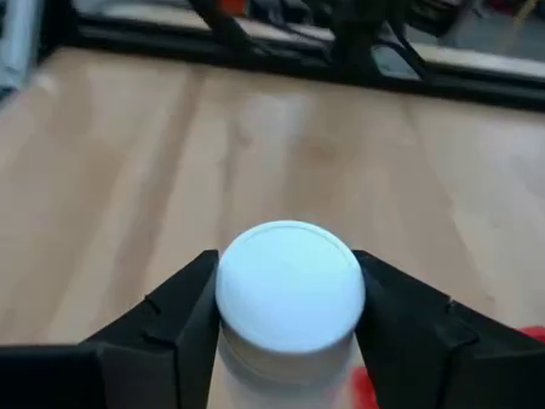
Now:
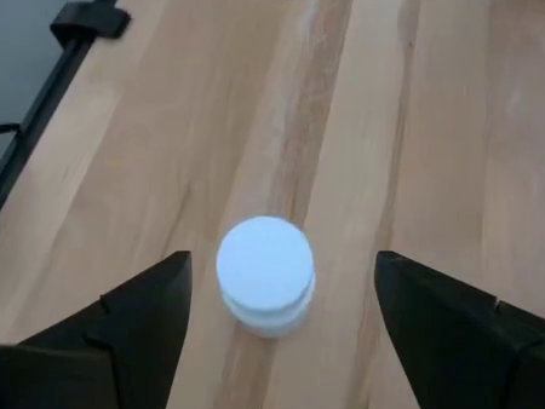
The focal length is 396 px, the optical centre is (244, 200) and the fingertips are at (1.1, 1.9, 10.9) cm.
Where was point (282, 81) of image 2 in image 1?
[120, 210]
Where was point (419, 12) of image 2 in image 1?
[238, 160]
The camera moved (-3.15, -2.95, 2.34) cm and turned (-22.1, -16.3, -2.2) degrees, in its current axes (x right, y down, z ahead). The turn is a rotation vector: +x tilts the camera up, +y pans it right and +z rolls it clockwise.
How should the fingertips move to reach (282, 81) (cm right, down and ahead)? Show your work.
Same point in image 1: (120, 210)
Lens distortion: small
Corrected for the turn = (120, 210) rotated by (22.1, 16.3, 2.2) degrees = (236, 50)
Parallax in x = 236 - 282 = -46 px
Pixels from centre = 236 - 244 = -8 px
Depth = (focal length · move right - pixels from centre · move ahead) / parallax = (396 · (-3.15) - (-8) · 2.34) / (-46) = (-1247.4 - (-18.72)) / (-46) = -1228.68 / (-46) = 26.7 cm
Right of the camera = (x - centre x) · depth / focal length = (282 - 244) · 26.7 / 396 = 2.6 cm
Down from the camera = (y - centre y) · depth / focal length = (81 - 200) · 26.7 / 396 = -8.0 cm
Offset = (right, down, depth) - fingertips = (2.6, -8.0, 26.7) - (1.1, 1.9, 10.9) = (1.5, -9.9, 15.8) cm
Is that point where the fingertips would close? no
